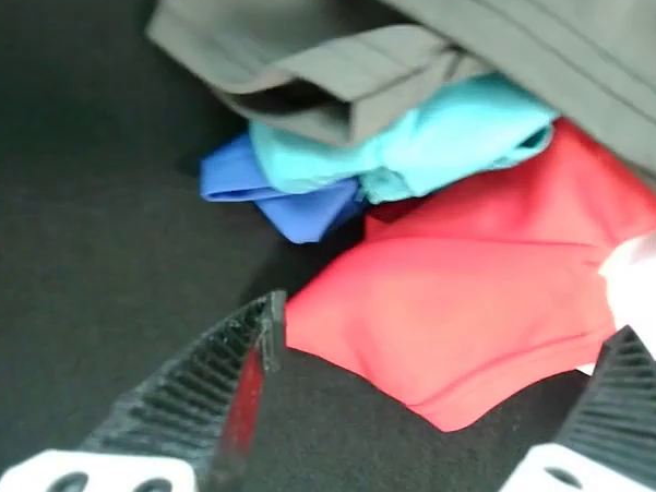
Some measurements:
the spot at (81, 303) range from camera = 227 mm
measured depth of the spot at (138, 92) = 225 mm
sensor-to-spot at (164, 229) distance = 225 mm
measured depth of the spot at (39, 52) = 226 mm
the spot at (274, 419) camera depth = 229 mm
